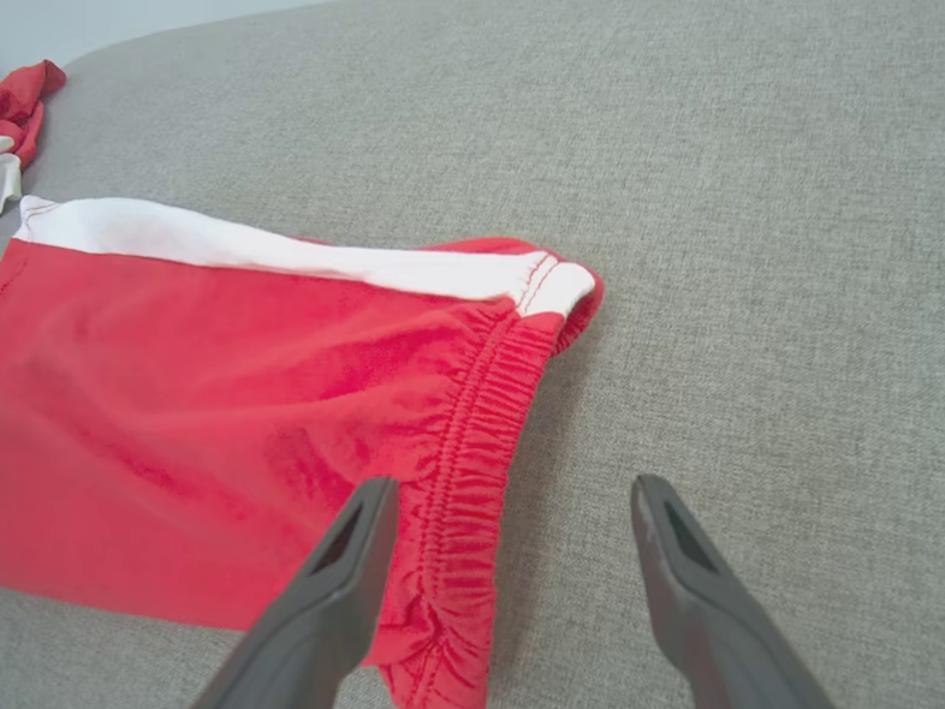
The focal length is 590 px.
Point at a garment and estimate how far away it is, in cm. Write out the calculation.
Position in the image: (194, 368)
Opposite edges: (147, 614), (256, 229)
Size in the image = √((256 − 147)² + (614 − 229)²) = 400 px
Actual size ≈ 13.7 cm
Depth = focal length × actual size / size in the image = 590 × 13.7 / 400 = 20.2 cm
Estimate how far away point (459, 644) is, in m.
0.133
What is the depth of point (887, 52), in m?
0.200
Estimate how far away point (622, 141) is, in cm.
20.9
